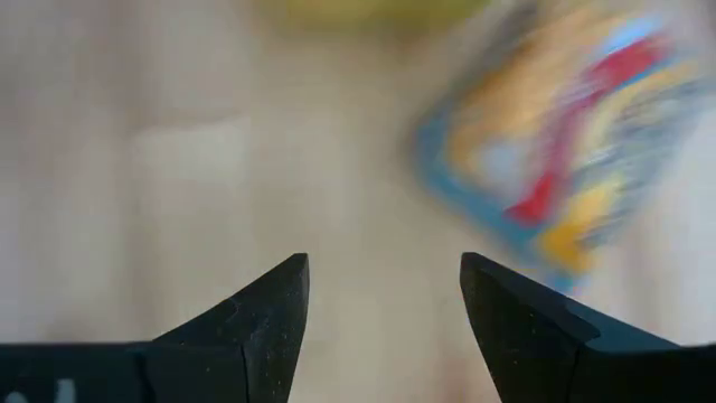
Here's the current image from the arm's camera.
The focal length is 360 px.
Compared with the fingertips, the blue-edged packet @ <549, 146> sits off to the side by ten centimetres right.
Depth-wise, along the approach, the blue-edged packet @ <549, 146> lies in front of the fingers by eleven centimetres.
